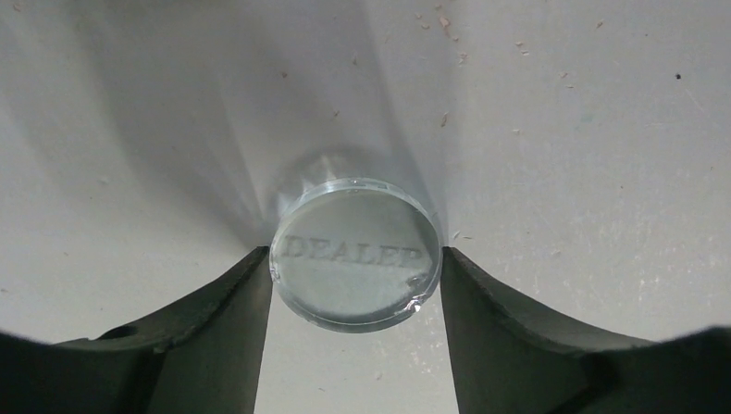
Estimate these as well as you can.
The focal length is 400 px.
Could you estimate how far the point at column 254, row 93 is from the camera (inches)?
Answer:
5 inches
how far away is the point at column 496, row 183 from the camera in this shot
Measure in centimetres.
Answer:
14 centimetres
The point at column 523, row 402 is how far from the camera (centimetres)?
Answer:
7 centimetres
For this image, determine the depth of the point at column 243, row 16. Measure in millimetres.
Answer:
116 millimetres
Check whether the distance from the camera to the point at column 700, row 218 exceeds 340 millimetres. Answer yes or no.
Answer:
no
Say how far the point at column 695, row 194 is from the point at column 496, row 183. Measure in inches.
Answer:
3 inches
